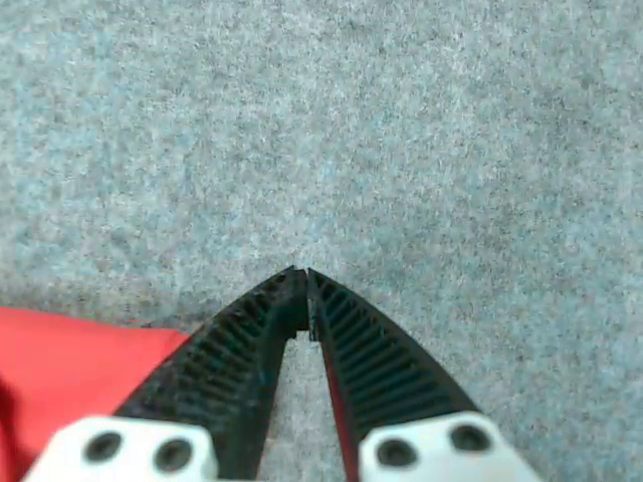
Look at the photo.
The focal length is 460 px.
Operator: Would the red shirt at x=70, y=372 be more than 30 cm from the camera in this shot?
Robot: nope
Operator: Would the surface at x=192, y=62 be more than 40 cm from the camera in this shot?
Robot: nope
Operator: Would the surface at x=71, y=39 be more than 10 cm from the camera in this shot?
Robot: yep
Operator: Would the surface at x=71, y=93 be more than 30 cm from the camera in this shot?
Robot: nope
Operator: Would the surface at x=536, y=412 be more than 8.1 cm from the camera in this shot?
Robot: yep
Operator: Would the surface at x=394, y=100 be more than 30 cm from the camera in this shot?
Robot: nope
Operator: how far away is the surface at x=404, y=47 from the camera in this shot
Round it.
Robot: Depth: 19 cm.
